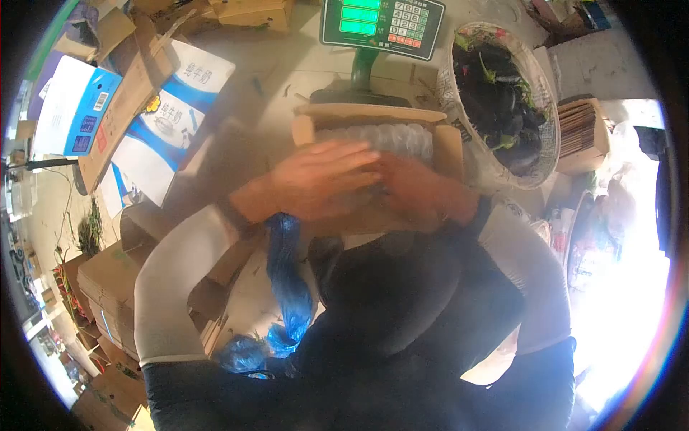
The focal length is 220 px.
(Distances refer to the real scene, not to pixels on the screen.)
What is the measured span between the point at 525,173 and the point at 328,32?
76.4 cm

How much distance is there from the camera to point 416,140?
0.369 meters

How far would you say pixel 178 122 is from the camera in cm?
37.4

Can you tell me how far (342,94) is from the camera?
1.923 ft

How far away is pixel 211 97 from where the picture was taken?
381mm

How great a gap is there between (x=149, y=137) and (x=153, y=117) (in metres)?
0.047

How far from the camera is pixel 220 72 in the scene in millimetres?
373

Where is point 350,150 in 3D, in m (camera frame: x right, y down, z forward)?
(0.019, -0.075, 0.306)

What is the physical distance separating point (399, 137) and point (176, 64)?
543 millimetres

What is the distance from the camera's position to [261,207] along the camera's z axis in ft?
1.019

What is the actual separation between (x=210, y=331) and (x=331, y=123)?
0.696m

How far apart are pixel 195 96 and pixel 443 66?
0.673 metres

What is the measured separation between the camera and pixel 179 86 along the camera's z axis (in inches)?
14.26

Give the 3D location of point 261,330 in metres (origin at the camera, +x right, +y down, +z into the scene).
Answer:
(-0.309, 0.520, 0.758)

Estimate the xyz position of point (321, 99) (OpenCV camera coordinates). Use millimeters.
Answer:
(-43, -294, 578)

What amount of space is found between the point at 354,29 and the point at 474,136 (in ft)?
1.248

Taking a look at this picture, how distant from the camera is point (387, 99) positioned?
584mm

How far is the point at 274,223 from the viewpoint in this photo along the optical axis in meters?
0.637
